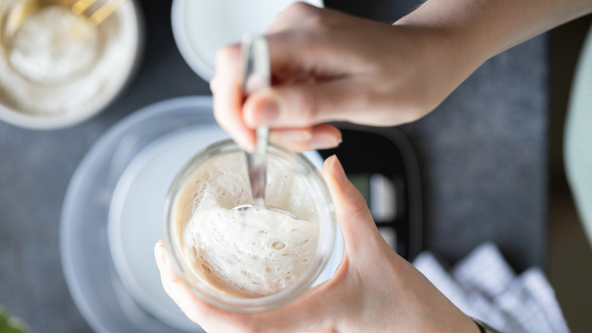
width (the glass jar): 3.8 in
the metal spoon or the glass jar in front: the metal spoon
